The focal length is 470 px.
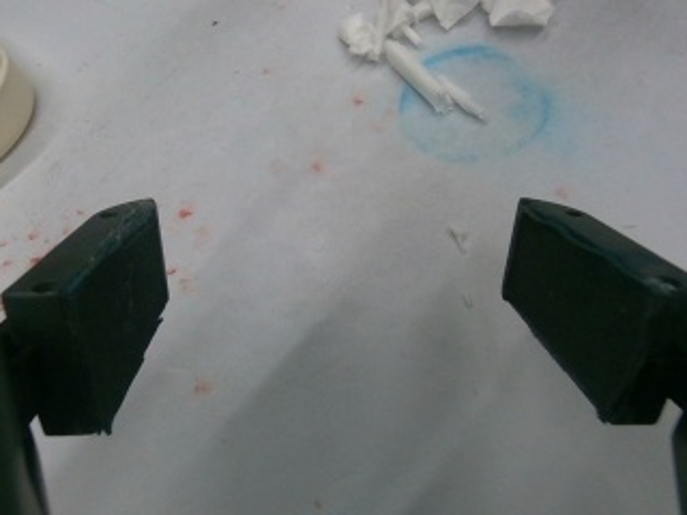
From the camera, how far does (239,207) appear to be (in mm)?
147

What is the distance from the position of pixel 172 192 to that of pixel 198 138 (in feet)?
0.08

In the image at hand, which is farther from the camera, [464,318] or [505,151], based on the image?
[505,151]

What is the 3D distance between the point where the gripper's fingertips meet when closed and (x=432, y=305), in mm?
34

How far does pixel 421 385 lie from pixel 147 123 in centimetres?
13.8

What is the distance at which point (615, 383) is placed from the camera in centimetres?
7.5

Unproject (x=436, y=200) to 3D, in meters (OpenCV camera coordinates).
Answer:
(0.026, -0.016, 0.136)

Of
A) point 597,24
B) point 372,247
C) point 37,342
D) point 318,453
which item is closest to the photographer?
point 37,342

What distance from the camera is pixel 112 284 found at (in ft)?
0.26

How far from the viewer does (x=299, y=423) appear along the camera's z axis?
4.46 inches

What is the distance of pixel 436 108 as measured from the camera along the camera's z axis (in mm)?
151

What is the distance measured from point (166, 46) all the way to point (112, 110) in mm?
38

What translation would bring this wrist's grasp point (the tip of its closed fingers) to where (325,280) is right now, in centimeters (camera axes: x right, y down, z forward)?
(-0.2, 1.1, 2.2)

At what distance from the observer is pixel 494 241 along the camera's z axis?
127 mm

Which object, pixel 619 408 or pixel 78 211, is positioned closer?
pixel 619 408

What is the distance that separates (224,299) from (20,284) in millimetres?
67

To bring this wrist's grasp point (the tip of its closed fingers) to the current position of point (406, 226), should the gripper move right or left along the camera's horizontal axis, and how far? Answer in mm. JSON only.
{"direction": "right", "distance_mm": 20}

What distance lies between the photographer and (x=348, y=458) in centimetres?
10.8

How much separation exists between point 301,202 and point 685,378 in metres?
0.10

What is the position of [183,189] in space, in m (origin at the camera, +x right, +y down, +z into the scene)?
(-0.054, -0.023, 0.154)

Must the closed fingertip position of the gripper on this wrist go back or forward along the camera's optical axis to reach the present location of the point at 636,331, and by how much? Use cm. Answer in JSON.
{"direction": "back", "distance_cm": 3.7}

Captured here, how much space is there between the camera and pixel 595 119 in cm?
13.9

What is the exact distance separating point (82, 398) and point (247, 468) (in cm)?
5.2

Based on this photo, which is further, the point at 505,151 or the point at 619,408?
the point at 505,151

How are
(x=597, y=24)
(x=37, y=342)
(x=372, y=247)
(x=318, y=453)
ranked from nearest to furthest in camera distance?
(x=37, y=342) → (x=318, y=453) → (x=372, y=247) → (x=597, y=24)

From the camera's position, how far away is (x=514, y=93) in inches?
5.86

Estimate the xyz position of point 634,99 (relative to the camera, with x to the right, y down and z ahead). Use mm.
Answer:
(84, -46, 140)
